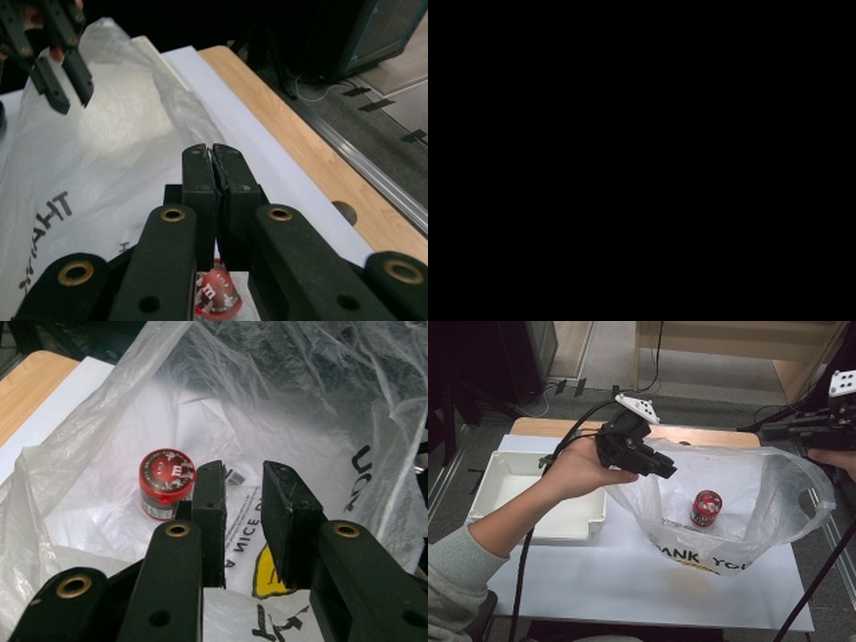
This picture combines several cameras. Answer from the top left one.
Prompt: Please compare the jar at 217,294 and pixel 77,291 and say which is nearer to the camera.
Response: Pretty sure it's pixel 77,291.

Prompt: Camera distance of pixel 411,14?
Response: Around 1.801 metres.

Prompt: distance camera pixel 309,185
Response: I'd say 0.510 metres.

